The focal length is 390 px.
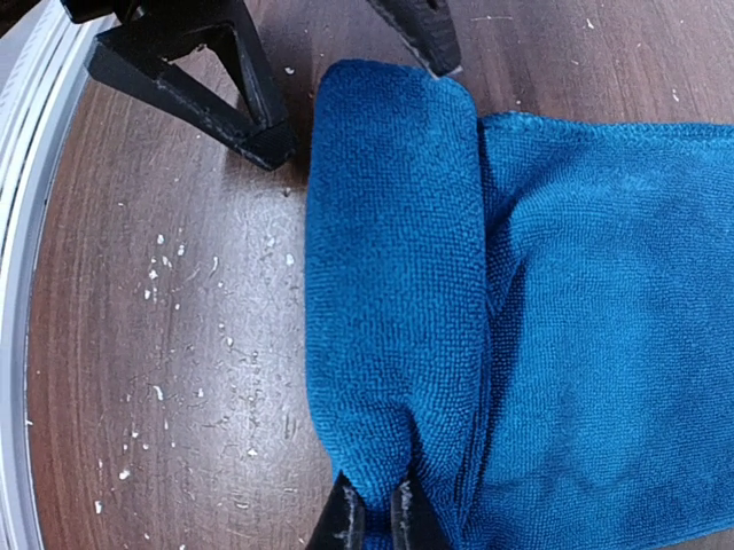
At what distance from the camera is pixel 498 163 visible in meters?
0.112

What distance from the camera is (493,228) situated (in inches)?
4.31

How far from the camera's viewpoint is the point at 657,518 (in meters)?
0.082

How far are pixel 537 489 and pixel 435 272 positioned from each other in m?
0.071

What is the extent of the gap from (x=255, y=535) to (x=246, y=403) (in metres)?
0.051

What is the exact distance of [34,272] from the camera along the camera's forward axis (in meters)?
0.162

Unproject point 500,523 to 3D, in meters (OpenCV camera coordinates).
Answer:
(0.037, 0.073, 0.093)

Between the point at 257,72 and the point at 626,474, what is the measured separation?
18.2 cm

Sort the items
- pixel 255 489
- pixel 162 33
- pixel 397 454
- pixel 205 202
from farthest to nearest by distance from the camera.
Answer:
pixel 205 202
pixel 255 489
pixel 162 33
pixel 397 454

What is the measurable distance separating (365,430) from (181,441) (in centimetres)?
9.2

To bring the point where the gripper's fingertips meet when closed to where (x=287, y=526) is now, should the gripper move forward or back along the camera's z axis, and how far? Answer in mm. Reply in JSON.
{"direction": "forward", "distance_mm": 22}

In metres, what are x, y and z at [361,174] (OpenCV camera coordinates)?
(-0.003, -0.023, 0.091)

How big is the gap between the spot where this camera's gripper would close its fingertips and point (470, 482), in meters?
0.026

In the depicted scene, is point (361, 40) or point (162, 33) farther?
point (361, 40)

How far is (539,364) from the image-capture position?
101 mm

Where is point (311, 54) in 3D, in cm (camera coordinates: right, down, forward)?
(-2.6, -9.3, 14.7)

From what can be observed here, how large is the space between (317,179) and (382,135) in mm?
20

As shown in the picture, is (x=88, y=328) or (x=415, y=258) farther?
(x=88, y=328)

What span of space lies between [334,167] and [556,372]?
8.2 cm

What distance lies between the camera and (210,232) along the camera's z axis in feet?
0.457

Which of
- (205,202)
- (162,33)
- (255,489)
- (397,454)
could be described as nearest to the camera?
(397,454)

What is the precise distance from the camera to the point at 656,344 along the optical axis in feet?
0.309

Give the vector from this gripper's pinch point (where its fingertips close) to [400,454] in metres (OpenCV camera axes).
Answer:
(0.004, -0.015, -0.014)

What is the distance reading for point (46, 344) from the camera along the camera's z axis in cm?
15.1

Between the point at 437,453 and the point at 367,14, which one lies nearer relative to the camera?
the point at 437,453

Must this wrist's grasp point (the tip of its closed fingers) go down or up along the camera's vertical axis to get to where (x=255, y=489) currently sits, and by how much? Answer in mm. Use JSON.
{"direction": "down", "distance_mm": 22}

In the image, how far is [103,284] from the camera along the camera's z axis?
14.7cm
